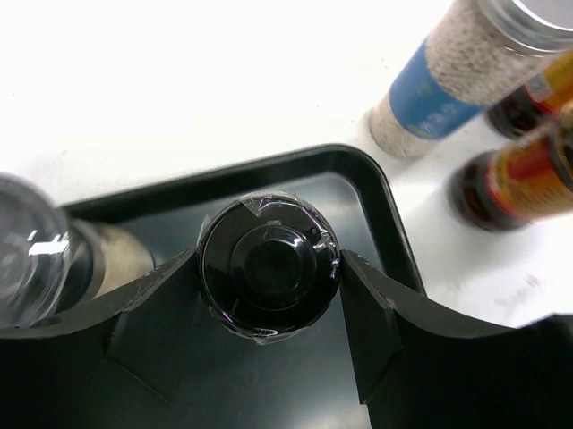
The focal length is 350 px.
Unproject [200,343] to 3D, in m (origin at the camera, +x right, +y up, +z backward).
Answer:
(-0.056, -0.087, -0.242)

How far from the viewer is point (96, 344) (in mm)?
69

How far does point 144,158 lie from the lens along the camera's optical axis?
263 millimetres

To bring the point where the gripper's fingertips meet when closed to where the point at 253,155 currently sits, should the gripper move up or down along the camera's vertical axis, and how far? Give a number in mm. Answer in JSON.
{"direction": "up", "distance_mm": 67}

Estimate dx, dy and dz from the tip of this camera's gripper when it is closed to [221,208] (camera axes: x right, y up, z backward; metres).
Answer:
(-0.039, 0.025, -0.112)

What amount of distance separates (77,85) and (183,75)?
0.081 metres

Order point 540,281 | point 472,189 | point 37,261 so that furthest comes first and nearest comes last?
point 540,281, point 472,189, point 37,261

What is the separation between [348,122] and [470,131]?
4.30 inches

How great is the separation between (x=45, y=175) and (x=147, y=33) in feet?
0.458

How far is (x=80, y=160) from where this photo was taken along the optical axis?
0.258 meters

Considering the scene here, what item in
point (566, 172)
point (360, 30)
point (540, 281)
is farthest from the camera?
point (360, 30)

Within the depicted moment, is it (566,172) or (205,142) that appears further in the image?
(205,142)

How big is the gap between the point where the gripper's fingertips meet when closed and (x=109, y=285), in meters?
0.089

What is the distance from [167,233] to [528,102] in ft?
0.956

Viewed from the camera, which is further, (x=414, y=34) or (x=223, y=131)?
(x=414, y=34)

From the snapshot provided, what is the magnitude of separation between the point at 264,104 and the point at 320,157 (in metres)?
0.068

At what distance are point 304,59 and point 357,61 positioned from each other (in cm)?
4.7

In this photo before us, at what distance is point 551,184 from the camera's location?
200 millimetres

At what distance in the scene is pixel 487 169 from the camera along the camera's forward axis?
0.248 m

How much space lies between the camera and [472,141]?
0.299 metres

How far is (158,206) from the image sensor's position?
0.824 ft

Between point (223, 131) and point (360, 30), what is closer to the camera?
point (223, 131)

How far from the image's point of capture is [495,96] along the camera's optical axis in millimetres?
193

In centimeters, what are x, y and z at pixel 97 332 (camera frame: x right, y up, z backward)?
(-3.7, -2.3, -7.0)

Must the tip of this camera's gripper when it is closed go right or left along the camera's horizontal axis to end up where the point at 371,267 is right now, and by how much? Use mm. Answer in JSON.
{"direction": "right", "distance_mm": 35}

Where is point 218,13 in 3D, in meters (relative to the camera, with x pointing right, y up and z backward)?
(-0.052, 0.176, -0.295)

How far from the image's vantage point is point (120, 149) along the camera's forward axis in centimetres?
26.3
